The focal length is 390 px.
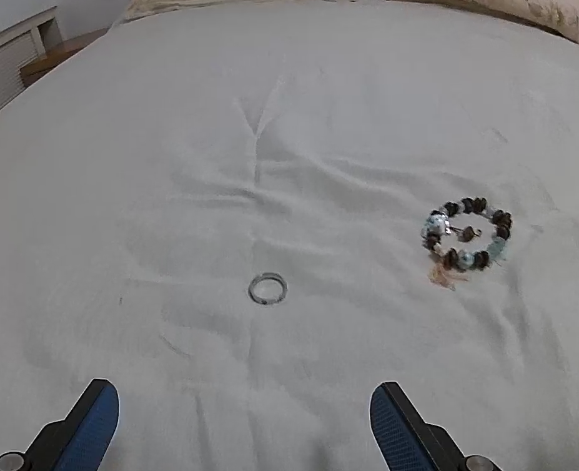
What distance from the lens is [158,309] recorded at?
19.8 centimetres

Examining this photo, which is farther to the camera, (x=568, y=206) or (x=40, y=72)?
(x=40, y=72)

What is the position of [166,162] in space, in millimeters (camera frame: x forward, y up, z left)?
(314, 64, 103)

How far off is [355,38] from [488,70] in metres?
0.231

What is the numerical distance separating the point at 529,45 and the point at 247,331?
935 millimetres

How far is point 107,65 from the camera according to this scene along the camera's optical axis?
62.9cm

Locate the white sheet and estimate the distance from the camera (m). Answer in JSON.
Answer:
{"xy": [298, 137], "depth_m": 0.327}

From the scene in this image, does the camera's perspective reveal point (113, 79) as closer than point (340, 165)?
No

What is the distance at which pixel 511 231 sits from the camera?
0.765ft

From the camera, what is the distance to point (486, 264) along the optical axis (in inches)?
8.32

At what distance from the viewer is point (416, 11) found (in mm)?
854

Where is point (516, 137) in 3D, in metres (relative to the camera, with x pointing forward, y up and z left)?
(0.335, 0.105, -0.232)

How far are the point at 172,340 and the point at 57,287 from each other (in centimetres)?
9.7

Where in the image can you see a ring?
[267,288]

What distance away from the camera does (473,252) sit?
0.711 ft

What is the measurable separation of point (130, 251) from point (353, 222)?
0.144m

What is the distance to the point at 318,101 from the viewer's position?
0.388 metres

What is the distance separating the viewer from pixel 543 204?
256 millimetres

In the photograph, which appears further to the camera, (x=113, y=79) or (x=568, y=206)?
(x=113, y=79)
